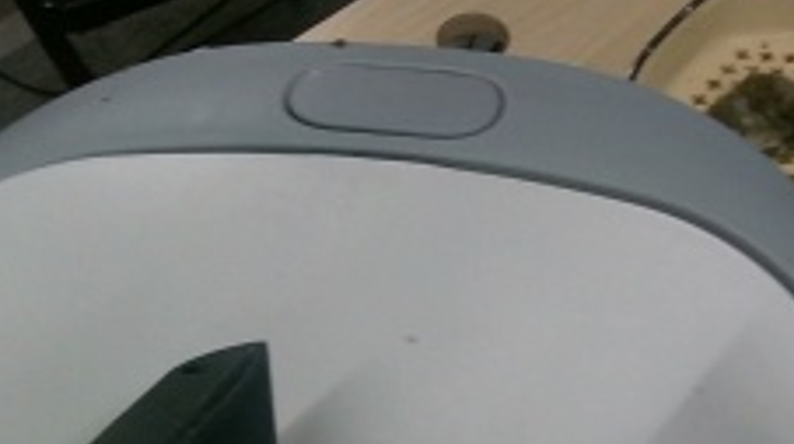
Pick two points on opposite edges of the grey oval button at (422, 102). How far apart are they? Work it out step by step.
Physical size ≈ 3.4 cm
Endpoints: (292, 92), (498, 109)
Apparent size = √((498 - 292)² + (109 - 92)²) = 207 px
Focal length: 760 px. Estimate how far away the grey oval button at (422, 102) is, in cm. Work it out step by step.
Depth = focal length · physical size / apparent size = 760 · 3.4 / 207 = 12.5 cm
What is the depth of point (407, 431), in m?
0.096
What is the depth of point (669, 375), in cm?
9.9
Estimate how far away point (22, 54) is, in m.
1.451
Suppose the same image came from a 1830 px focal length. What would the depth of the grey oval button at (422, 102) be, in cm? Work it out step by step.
Depth = focal length · physical size / apparent size = 1830 · 3.4 / 207 = 30.1 cm
